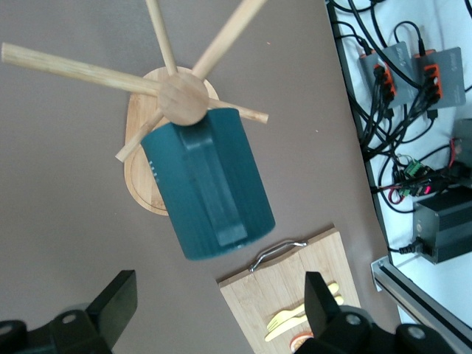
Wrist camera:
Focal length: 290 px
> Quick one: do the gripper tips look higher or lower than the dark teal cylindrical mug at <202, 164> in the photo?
lower
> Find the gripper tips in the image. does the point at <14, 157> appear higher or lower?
higher
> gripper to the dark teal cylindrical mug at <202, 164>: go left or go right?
left
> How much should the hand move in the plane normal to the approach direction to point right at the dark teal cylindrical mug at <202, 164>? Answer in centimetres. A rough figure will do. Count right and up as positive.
(-1, 7)
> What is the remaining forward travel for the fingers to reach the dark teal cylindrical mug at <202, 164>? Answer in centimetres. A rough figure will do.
2
